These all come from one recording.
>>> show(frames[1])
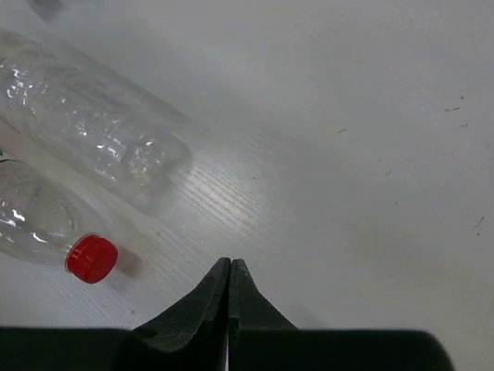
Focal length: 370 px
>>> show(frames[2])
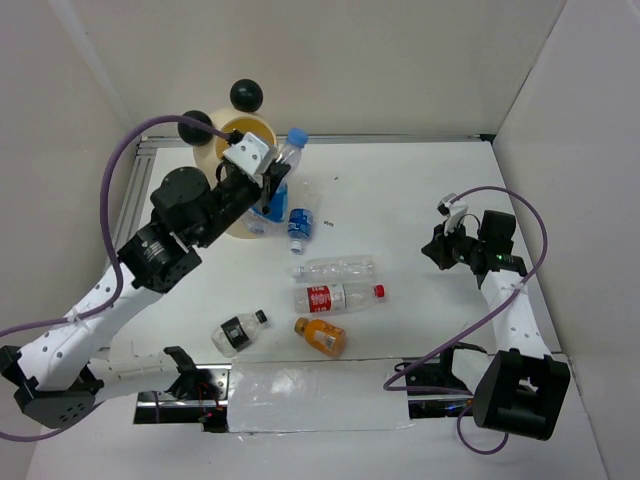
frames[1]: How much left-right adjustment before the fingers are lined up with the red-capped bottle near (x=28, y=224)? 14.7 cm to the left
